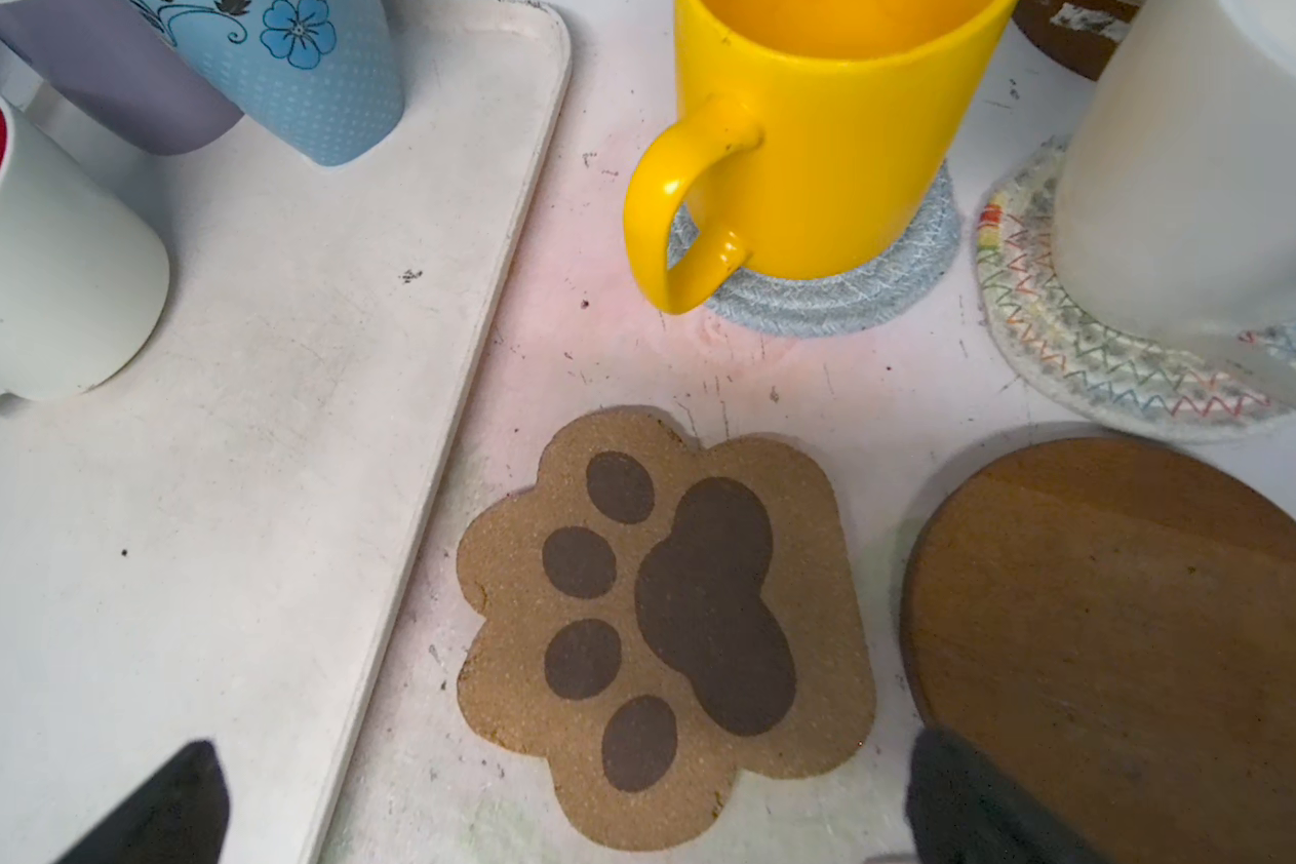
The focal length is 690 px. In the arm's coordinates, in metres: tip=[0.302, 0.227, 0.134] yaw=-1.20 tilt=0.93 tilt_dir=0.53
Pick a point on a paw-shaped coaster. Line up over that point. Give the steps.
Paw-shaped coaster: pixel (666, 626)
Going straight down, the gripper lands at: (636, 747)
Offset right in the image ≈ 0.011 m
Offset up in the image ≈ 0.030 m
Image right, in the arm's axes = (cos(yaw), sin(yaw)) = (cos(-1.20), sin(-1.20)) = (0.362, -0.932)
Image up, in the arm's axes = (-sin(yaw), cos(yaw)) = (0.932, 0.362)
Move = offset right × image right + offset up × image up = 0.011 × (0.362, -0.932) + 0.030 × (0.932, 0.362) = (0.032, 0.001) m
New position = tip + move = (0.302, 0.227) + (0.032, 0.001) = (0.334, 0.228) m
Distance to move = √(0.032² + 0.001²) = 0.032 m
Lined up before the move (within 0.02 m)? 0.032 ≥ 0.02, so no
